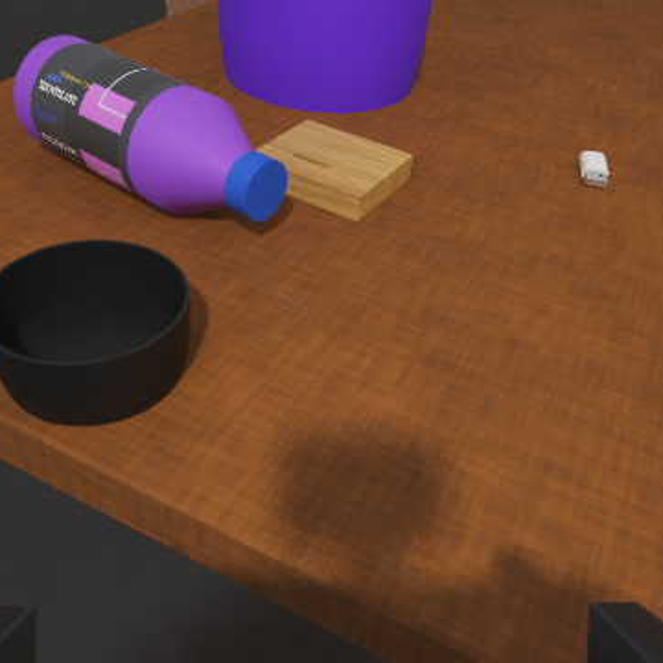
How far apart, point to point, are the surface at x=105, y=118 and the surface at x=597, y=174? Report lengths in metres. Roughly 0.283 m.
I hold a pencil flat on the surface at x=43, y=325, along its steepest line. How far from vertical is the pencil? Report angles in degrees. Roughly 89°.
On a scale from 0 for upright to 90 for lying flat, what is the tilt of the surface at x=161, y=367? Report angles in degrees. Roughly 4°.
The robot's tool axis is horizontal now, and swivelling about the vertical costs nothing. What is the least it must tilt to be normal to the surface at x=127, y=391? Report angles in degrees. Roughly 5°.
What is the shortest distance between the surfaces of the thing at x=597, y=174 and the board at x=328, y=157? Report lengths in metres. Roughly 0.107 m.
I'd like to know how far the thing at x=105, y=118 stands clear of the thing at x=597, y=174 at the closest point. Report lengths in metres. Roughly 0.193 m.
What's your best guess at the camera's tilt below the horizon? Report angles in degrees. Roughly 40°.
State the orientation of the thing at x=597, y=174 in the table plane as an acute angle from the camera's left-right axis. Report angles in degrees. Roughly 79°.
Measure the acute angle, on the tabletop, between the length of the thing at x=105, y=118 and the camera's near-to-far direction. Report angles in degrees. Roughly 56°.
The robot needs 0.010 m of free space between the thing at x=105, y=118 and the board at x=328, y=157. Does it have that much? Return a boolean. True
